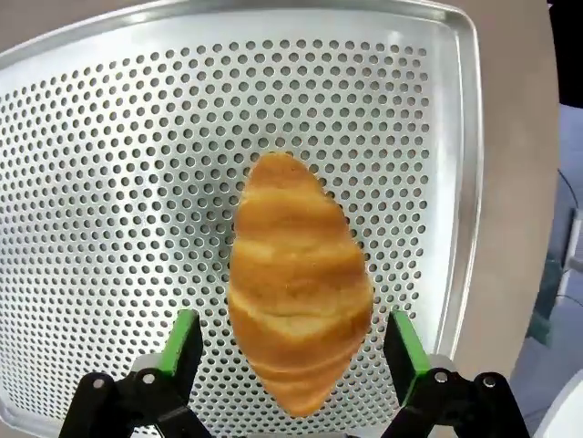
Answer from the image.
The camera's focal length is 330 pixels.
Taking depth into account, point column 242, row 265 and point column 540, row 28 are 24.1 cm apart.
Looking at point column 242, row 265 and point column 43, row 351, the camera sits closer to point column 242, row 265.
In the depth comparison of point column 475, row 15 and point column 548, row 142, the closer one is point column 475, row 15.
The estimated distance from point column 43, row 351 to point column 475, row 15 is 36.6 cm.
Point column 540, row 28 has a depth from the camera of 14.6 cm.
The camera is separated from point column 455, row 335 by 18.6 cm.
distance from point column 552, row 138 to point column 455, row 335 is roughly 14.9 cm
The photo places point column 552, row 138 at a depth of 16.7 cm.
